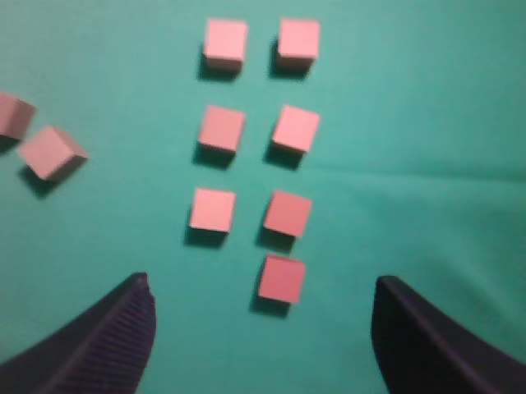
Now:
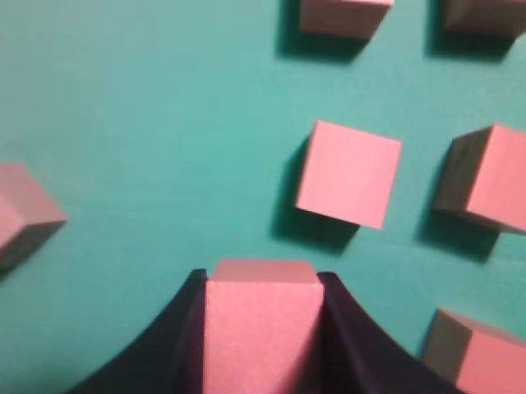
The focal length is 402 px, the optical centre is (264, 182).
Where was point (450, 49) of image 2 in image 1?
[279, 76]
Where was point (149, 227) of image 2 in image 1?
[130, 162]
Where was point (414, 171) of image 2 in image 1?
[262, 134]
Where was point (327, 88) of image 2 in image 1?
[220, 93]
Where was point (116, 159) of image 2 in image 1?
[113, 128]
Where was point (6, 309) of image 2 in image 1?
[55, 204]
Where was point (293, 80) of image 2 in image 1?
[203, 89]
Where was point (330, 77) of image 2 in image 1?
[221, 88]
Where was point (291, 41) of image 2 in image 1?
[202, 70]
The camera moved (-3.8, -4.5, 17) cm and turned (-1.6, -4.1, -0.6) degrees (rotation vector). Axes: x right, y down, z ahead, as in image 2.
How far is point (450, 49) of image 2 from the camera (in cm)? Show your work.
In image 1: (279, 76)
Lens distortion: small
Corrected for the turn = (279, 76) rotated by (1.6, 4.1, 0.6) degrees = (309, 64)
Disparity in x = 309 − 450 = -141 px
Pixels from centre = 309 − 264 = 45 px
Depth = (focal length × move right − pixels from centre × move ahead) ÷ disparity = (402 × (-3.8) − 45 × 17) ÷ (-141) = (-1527.6 − 765) ÷ (-141) = -2292.6 ÷ (-141) = 16.3 cm
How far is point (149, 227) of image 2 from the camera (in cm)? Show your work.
In image 1: (130, 162)
Lens distortion: small
Corrected for the turn = (130, 162) rotated by (1.6, 4.1, 0.6) degrees = (161, 150)
Disparity in y = 150 − 227 = -77 px
Pixels from centre = 150 − 182 = -32 px
Depth = (focal length × move down − pixels from centre × move ahead) ÷ disparity = (402 × (-4.5) − (-32) × 17) ÷ (-77) = (-1809 − (-544)) ÷ (-77) = -1265 ÷ (-77) = 16.4 cm
